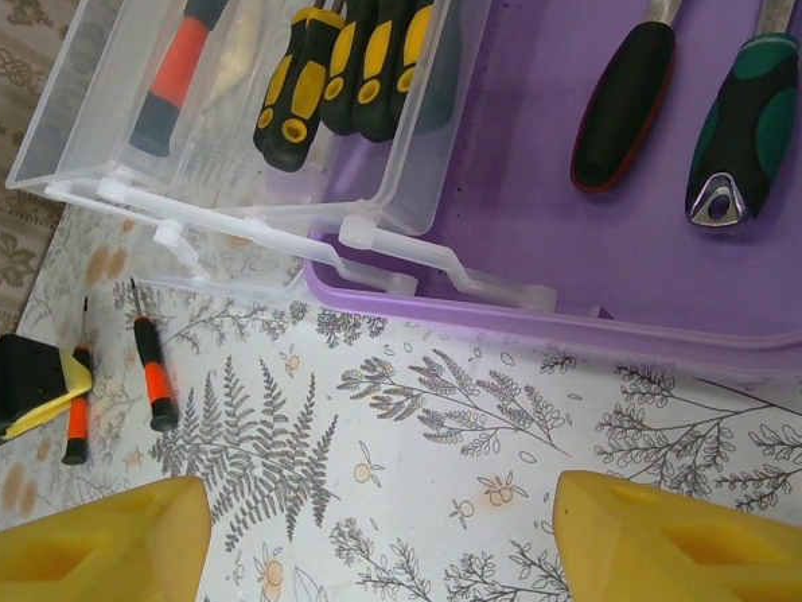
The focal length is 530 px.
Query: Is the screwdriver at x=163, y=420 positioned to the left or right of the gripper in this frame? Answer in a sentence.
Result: To line up with the screwdriver at x=163, y=420, the gripper must shift left.
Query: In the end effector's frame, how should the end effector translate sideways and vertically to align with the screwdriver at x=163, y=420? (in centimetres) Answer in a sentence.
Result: The gripper should go 12.8 centimetres to the left and 12.9 centimetres down.
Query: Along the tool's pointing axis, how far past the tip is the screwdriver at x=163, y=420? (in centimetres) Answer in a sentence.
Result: Counting only the direction the gripper points, the screwdriver at x=163, y=420 is ahead of the jaw tips by 18.8 centimetres.
